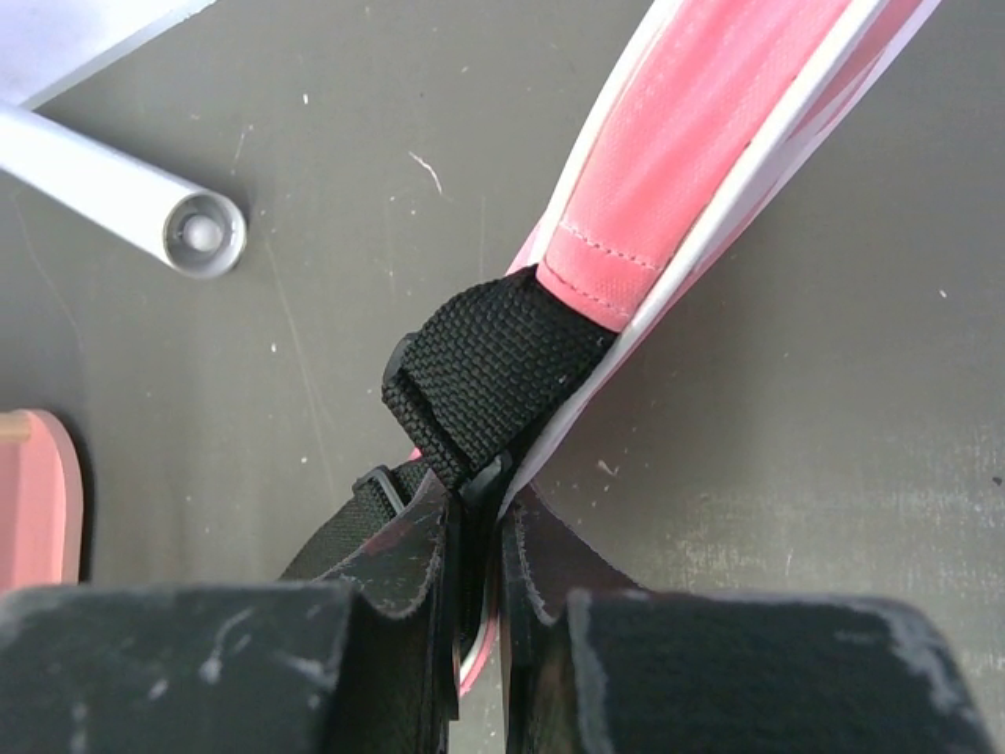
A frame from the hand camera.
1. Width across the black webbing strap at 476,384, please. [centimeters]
Approx. 3.5 cm.
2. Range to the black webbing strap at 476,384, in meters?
Approx. 0.105 m.
